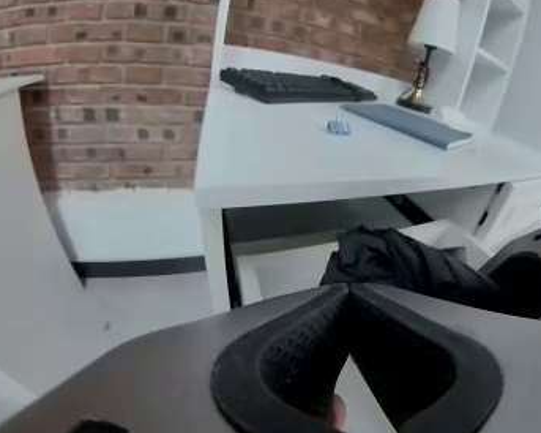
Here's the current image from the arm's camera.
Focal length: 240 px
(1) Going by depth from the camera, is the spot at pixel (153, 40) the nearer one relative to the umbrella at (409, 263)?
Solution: No
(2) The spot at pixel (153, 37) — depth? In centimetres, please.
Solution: The depth of the spot at pixel (153, 37) is 56.3 centimetres.
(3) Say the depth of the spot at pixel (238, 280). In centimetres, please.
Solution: The camera is separated from the spot at pixel (238, 280) by 26.2 centimetres.
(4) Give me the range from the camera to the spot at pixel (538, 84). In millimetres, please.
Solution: From the lens, the spot at pixel (538, 84) is about 422 millimetres away.
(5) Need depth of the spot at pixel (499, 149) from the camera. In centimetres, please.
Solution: From where the picture was taken, the spot at pixel (499, 149) is about 35.5 centimetres away.
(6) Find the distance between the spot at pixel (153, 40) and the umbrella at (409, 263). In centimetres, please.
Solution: The straight-line distance between the spot at pixel (153, 40) and the umbrella at (409, 263) is 79.8 centimetres.
